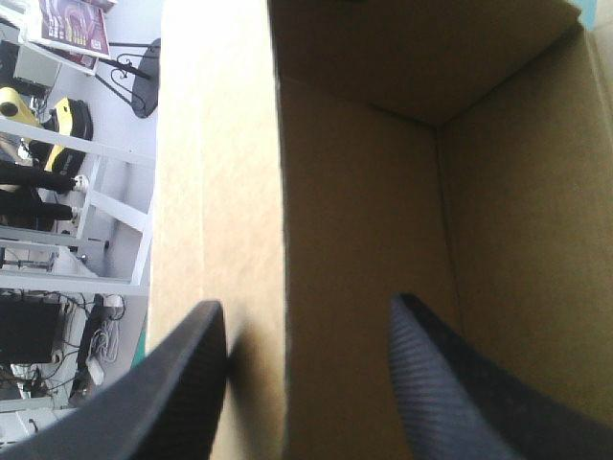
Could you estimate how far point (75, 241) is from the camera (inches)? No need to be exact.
Approximately 114 inches.
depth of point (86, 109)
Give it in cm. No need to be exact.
Approximately 361 centimeters.
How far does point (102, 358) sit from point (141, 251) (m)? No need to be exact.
Approximately 0.90 meters.
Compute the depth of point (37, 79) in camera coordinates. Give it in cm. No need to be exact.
Approximately 414 centimeters.
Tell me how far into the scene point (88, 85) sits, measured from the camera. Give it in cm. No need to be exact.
Approximately 369 centimeters.
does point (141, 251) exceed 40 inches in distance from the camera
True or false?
True.
